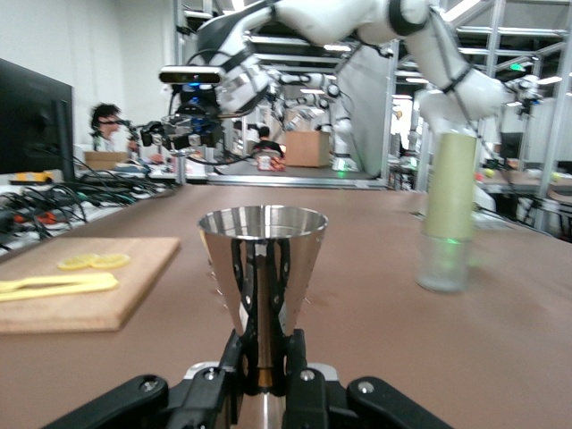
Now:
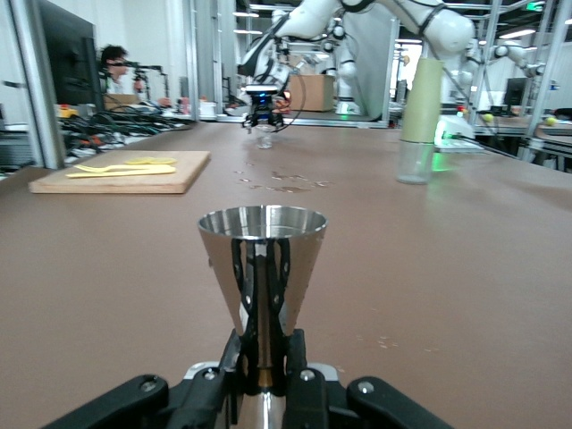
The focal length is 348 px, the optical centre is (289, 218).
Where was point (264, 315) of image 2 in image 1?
moved
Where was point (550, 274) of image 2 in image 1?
out of view
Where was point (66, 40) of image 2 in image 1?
[33, 104]
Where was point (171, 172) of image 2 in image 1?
[109, 289]
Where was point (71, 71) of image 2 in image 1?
[36, 136]
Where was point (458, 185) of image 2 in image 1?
[502, 294]
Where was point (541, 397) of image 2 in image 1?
out of view
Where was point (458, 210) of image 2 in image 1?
[527, 360]
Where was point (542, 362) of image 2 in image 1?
out of view
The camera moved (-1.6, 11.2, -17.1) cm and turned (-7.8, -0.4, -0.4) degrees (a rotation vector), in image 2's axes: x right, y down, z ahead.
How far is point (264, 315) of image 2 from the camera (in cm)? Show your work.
In image 1: it moved, so can't triangulate
Depth by eye ≈ 11.4 cm
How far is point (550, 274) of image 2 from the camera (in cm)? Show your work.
In image 1: out of view, so can't triangulate
Depth by eye ≈ 34.8 cm
